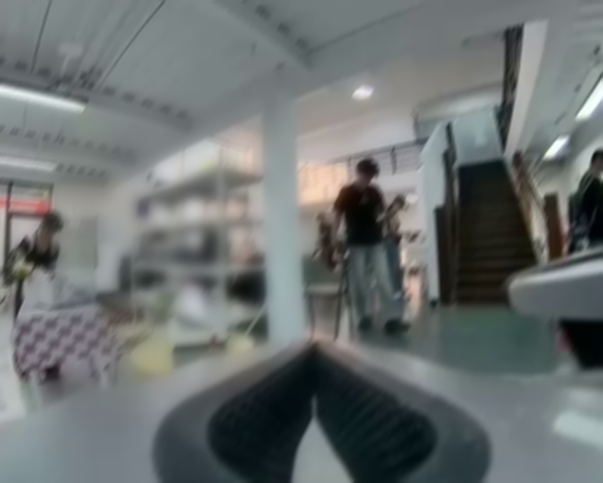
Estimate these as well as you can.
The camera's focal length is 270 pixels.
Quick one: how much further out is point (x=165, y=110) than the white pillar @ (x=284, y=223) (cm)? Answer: 61
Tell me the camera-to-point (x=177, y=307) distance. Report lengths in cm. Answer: 265
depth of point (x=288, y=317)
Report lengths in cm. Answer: 232
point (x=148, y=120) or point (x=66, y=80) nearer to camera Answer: point (x=66, y=80)
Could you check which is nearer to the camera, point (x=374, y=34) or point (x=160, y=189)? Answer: point (x=374, y=34)
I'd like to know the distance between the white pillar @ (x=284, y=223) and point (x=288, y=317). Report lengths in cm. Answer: 81
